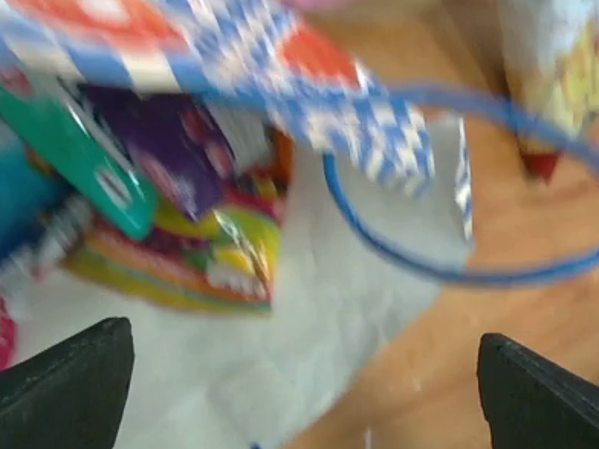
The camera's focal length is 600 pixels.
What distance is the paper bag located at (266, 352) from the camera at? 35.6 centimeters
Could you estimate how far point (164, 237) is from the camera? 35.6 centimeters
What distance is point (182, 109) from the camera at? 33.2 centimeters
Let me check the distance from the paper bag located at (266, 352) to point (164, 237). 9.2 centimeters
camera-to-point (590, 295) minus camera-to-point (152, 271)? 24.5 centimeters
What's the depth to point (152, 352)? 35.7 centimeters
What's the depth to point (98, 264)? 36.3 centimeters
